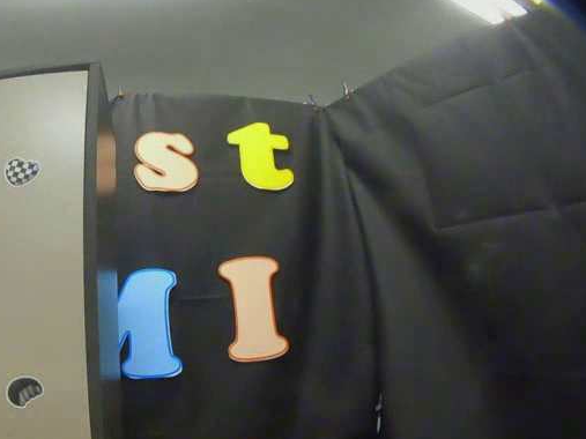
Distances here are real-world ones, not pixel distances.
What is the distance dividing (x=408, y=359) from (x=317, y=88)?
1232 mm

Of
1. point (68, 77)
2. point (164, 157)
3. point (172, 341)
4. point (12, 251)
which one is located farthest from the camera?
point (164, 157)

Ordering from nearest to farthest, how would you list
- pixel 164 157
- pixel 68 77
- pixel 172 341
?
pixel 68 77 < pixel 172 341 < pixel 164 157

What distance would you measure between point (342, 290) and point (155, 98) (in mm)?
946

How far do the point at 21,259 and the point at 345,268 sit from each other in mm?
867

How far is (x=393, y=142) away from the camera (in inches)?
40.90

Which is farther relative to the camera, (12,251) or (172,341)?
(172,341)

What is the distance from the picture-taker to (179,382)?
81.4cm

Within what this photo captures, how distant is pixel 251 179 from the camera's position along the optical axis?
1136 millimetres

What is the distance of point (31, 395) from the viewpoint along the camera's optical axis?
300 millimetres

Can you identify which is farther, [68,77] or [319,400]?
[319,400]

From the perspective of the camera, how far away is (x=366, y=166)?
3.660 feet

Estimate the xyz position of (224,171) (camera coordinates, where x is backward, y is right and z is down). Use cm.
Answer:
(-111.7, -20.0, -16.8)

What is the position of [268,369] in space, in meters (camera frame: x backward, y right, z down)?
(-0.920, -0.046, 0.451)

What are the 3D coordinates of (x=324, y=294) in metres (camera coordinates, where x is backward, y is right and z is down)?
(-1.039, 0.095, 0.233)

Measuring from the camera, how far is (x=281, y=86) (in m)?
1.474

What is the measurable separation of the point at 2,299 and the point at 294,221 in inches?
34.49

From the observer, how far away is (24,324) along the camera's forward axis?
1.082 ft

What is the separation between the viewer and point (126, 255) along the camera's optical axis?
88.0cm

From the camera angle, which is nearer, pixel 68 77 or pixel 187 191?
pixel 68 77

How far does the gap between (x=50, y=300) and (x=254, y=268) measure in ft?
2.241

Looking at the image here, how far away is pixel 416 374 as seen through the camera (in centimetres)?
78.2

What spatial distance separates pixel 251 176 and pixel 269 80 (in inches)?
24.60
